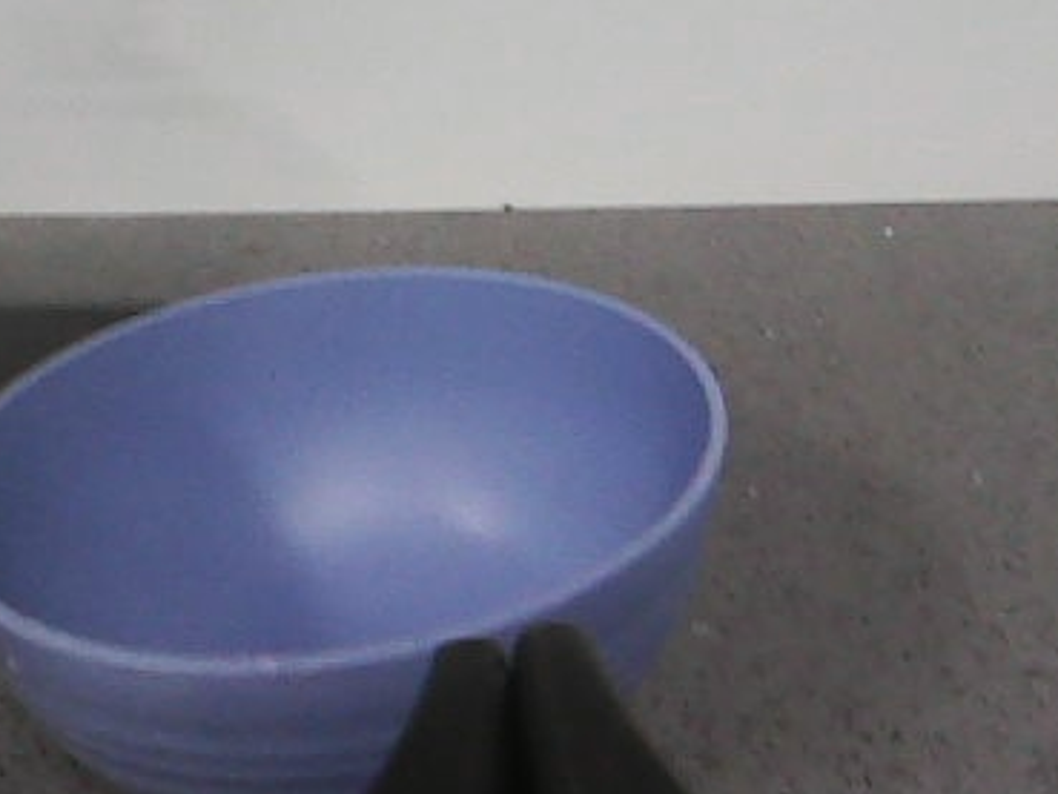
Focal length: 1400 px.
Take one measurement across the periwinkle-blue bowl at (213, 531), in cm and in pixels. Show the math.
True size ≈ 14.3 cm
Opposite edges: (13, 680), (690, 348)
Size in the image = √((690 − 13)² + (680 − 348)²) = 754 px
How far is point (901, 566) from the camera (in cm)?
34.0
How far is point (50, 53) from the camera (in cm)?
56.5
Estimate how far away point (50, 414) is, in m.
0.30
